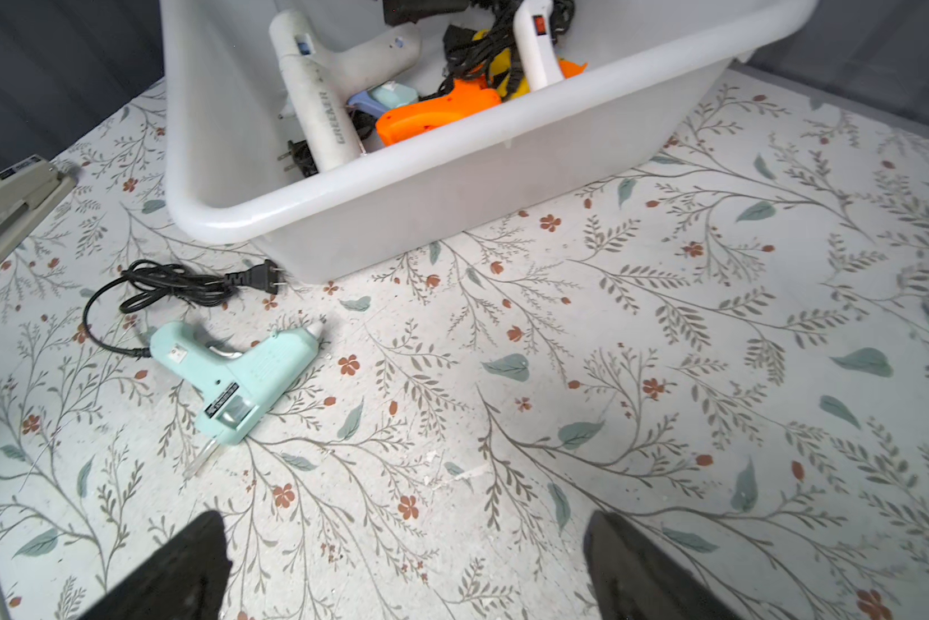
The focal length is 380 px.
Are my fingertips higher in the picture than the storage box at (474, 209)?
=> No
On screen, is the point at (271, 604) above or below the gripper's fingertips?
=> Below
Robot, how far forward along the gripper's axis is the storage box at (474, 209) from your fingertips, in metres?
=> 0.232 metres
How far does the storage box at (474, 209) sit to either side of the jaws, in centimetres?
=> Right 4.4 centimetres
